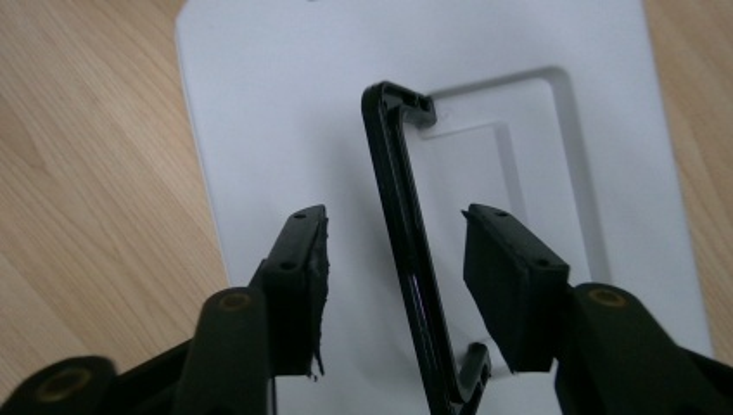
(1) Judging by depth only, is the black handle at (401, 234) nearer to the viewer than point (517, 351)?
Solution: No.
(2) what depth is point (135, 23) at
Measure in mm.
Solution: 165 mm.
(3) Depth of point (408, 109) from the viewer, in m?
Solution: 0.121 m.
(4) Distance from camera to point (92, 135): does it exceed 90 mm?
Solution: Yes.
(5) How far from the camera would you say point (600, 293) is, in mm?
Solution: 68 mm.
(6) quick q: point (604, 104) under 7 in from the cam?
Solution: Yes.
